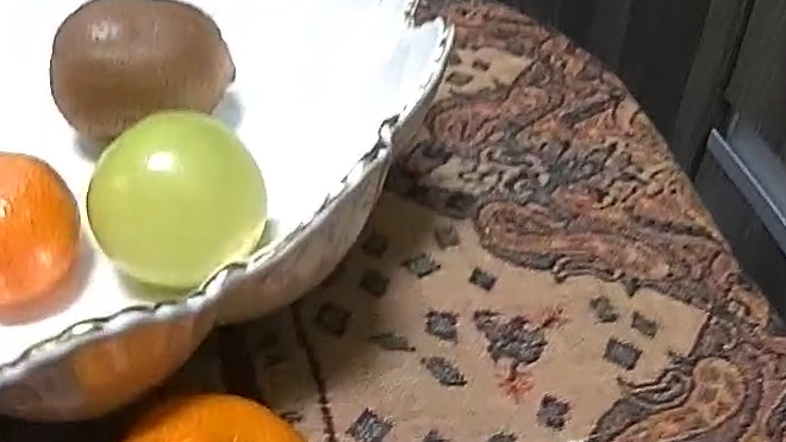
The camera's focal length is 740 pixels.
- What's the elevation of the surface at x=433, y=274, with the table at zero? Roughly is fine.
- 0 inches
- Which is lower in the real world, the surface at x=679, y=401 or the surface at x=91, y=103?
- the surface at x=679, y=401
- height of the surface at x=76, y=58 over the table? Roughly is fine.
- 2 inches
